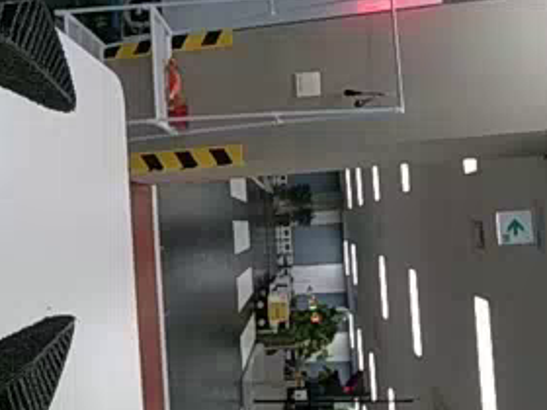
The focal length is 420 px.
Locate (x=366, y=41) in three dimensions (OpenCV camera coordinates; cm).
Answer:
(46.6, -83.0, 220.5)

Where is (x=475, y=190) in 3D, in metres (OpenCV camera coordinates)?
(1.857, -0.133, 4.055)

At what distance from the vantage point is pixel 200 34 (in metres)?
2.27

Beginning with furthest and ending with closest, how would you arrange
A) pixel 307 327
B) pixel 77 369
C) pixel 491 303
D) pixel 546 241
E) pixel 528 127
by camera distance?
1. pixel 307 327
2. pixel 491 303
3. pixel 546 241
4. pixel 528 127
5. pixel 77 369

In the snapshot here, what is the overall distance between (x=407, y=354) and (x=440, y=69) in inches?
231.70

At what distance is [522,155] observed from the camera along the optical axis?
9.085 feet

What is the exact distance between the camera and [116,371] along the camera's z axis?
59.2cm

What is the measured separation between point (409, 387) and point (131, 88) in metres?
6.62

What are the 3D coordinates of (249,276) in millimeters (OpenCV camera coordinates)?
(-487, 1379, 8144)

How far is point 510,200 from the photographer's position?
3.41 meters

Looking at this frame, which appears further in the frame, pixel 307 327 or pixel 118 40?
pixel 307 327

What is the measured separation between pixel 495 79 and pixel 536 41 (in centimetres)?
25.7

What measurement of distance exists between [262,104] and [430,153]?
3.423 feet

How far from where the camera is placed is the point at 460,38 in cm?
217.0

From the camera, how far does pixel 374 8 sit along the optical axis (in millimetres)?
2247

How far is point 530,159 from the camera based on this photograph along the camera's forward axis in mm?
3070

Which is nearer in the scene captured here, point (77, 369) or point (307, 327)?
point (77, 369)

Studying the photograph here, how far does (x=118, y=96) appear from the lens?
662 mm

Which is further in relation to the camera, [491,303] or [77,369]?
[491,303]

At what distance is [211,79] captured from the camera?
7.400ft

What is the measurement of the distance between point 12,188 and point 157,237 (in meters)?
2.84

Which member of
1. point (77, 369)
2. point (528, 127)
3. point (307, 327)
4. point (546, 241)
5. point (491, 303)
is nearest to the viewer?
point (77, 369)

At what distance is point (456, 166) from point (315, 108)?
281.4 centimetres
